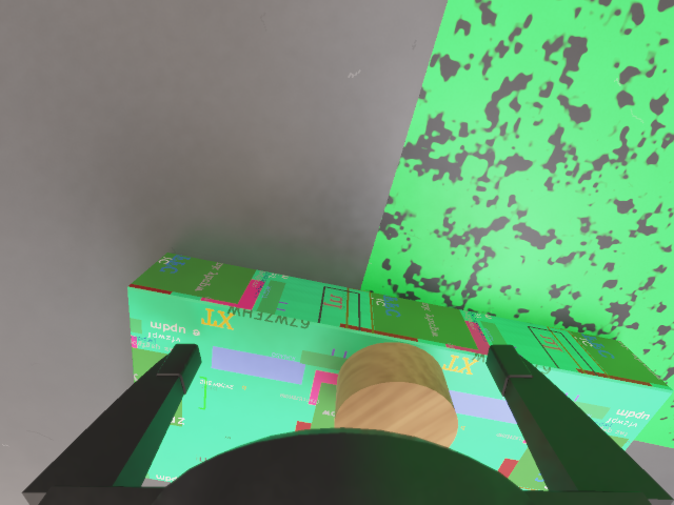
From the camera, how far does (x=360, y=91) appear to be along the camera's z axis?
134 mm

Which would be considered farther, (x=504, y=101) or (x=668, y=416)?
(x=668, y=416)

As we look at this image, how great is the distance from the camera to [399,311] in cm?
15.9

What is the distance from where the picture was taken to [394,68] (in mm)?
131

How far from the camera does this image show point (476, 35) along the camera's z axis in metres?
0.125

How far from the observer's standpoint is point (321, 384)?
153 millimetres

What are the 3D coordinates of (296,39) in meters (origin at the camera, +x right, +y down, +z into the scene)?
(-0.015, -0.078, 0.128)

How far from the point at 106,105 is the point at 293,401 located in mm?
147

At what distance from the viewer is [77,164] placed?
0.498 feet

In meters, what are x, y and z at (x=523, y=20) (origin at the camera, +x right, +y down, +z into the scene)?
(0.065, -0.081, 0.122)

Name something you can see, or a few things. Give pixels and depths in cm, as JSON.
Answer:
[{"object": "cylinder", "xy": [396, 394], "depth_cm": 12.4}, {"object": "box", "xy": [317, 326], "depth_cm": 14.0}]

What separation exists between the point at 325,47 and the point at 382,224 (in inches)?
2.87

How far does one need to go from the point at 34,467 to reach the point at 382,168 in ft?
1.018

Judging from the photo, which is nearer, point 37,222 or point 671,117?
point 671,117

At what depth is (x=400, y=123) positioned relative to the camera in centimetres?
13.9

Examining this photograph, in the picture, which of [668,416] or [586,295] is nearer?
[586,295]

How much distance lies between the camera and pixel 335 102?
136 mm

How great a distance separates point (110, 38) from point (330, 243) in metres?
0.116
